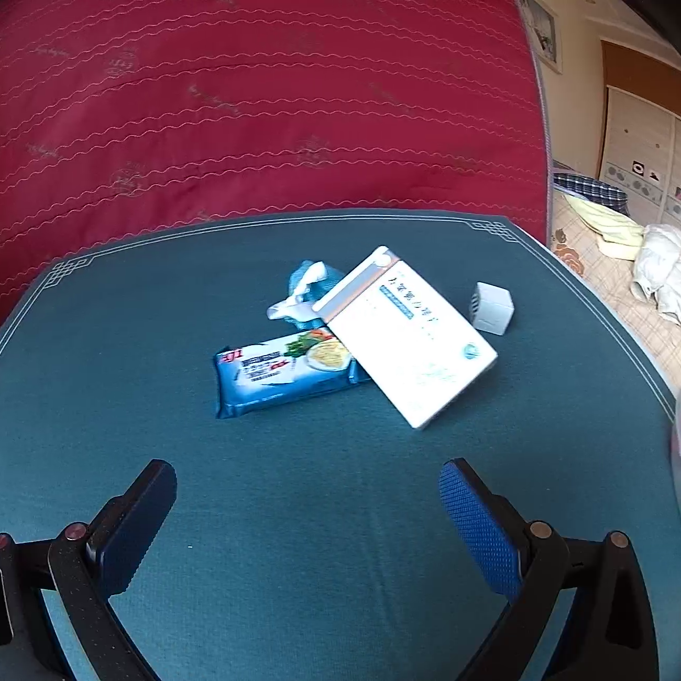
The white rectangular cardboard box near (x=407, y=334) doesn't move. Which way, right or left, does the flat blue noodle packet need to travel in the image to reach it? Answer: right
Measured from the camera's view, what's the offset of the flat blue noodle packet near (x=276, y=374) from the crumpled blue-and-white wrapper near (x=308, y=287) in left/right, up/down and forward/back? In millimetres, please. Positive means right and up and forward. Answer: (-18, -58, -26)
